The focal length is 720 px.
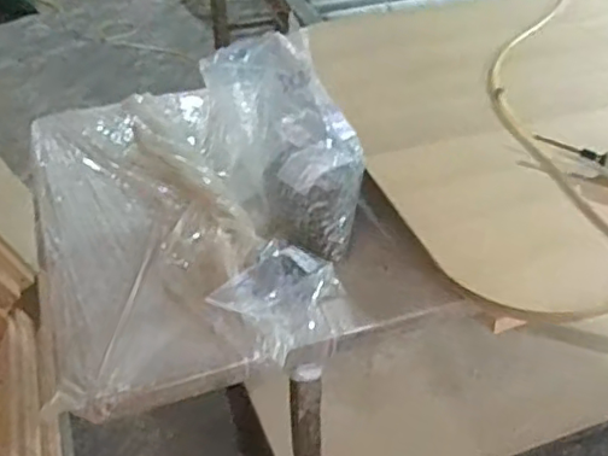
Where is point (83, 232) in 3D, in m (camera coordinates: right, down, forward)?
(-0.353, 0.007, 1.165)

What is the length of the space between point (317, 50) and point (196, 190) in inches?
17.08

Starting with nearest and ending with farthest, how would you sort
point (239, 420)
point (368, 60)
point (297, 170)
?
point (297, 170), point (368, 60), point (239, 420)

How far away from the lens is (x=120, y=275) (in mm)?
1068

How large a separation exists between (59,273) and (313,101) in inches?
18.14

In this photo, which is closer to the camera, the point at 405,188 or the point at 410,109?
the point at 405,188

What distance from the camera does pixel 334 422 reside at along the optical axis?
1559 millimetres

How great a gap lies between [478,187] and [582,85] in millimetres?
426

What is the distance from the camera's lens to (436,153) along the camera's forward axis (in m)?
1.182

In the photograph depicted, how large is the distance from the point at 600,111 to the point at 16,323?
134.7 centimetres

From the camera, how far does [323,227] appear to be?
3.552 feet

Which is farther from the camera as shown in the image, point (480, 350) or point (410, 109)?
point (480, 350)

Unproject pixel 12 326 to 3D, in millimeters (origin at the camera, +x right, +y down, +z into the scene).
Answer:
(-676, 228, 1684)

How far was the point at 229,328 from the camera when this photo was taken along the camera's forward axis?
97.3 centimetres

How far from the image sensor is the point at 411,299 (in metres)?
1.078

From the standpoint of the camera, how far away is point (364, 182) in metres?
1.145

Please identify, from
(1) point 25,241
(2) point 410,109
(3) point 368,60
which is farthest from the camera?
(1) point 25,241

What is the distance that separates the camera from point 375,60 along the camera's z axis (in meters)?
1.434

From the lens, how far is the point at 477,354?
5.284 ft

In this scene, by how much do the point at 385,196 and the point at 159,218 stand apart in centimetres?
36.7

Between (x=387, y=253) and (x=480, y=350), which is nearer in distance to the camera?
(x=387, y=253)

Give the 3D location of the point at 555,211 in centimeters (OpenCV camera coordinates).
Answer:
(37.4, -2.4, 106.5)

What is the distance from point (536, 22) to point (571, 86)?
0.271 metres
